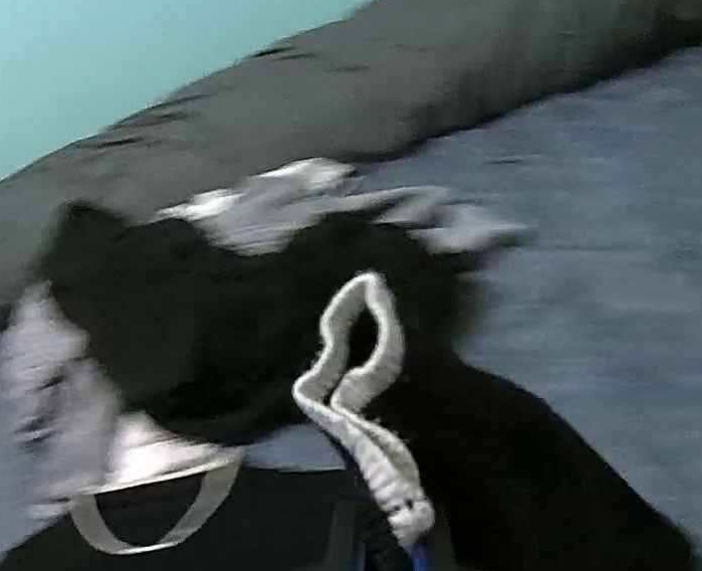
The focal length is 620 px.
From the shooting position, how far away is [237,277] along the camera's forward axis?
53.6 centimetres

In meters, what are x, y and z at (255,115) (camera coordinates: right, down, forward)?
(-0.142, -0.255, 0.890)

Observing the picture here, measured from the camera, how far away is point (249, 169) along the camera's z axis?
34.21 inches

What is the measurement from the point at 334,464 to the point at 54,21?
41.20 inches

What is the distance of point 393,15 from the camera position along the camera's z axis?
2.867ft

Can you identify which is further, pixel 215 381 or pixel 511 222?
pixel 511 222

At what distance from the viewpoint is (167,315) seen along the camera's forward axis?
554 mm

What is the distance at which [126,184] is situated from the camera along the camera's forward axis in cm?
93.0

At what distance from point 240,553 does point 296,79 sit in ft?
2.267

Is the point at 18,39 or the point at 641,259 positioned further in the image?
the point at 18,39

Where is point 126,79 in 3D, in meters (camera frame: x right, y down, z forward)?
(-0.436, -0.408, 1.104)

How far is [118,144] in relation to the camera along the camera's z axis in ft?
3.305

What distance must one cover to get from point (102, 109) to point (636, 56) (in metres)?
0.960

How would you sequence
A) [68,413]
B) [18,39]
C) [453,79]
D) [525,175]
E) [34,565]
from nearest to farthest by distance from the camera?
1. [34,565]
2. [68,413]
3. [525,175]
4. [453,79]
5. [18,39]

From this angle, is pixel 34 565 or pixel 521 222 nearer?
pixel 34 565

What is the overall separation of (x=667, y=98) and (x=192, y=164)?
0.666 m

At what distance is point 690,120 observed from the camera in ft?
2.030

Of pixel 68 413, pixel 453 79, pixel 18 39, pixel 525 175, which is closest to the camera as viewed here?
pixel 68 413

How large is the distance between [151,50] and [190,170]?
0.361 metres

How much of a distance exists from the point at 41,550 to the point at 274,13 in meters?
0.930

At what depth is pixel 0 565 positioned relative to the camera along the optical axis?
499mm

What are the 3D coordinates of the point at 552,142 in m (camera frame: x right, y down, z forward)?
(0.244, -0.181, 0.720)

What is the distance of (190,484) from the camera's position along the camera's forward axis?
490 mm
